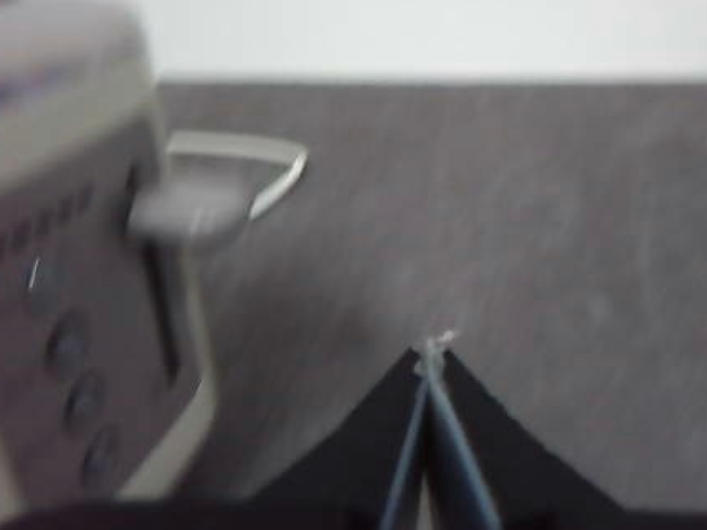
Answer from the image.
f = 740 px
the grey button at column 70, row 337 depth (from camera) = 19.7 centimeters
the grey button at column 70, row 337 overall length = 1.8 centimeters
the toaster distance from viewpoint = 19.5 centimeters
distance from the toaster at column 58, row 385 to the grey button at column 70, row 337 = 1.3 centimeters
